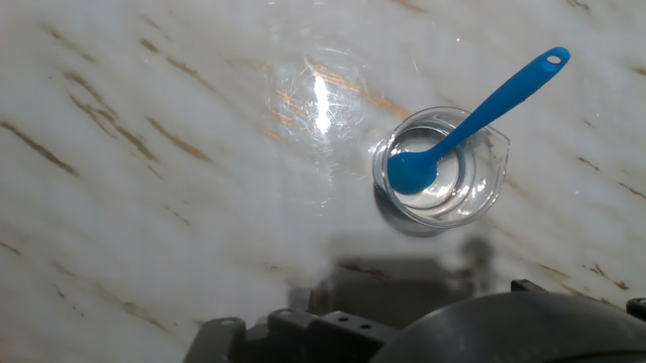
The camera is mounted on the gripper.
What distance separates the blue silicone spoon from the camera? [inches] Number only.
14.9
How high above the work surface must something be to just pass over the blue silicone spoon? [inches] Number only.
6.8
